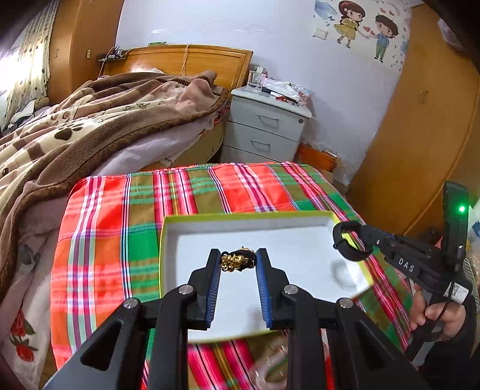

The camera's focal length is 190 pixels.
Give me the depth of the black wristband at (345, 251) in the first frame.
17.8 centimeters
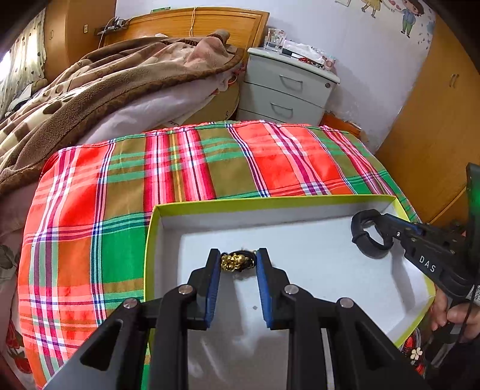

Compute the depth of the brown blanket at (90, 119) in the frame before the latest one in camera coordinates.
51.3 centimeters
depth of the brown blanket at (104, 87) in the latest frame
26.8 centimeters
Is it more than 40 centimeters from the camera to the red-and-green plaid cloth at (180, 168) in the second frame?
no
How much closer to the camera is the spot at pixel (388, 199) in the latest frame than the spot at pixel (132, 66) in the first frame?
88.0 centimeters
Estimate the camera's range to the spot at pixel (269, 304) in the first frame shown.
6.8 centimeters
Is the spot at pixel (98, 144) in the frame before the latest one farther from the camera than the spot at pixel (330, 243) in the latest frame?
yes
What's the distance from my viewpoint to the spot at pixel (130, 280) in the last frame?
11.1 centimeters
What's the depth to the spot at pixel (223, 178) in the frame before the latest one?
34.5 centimeters
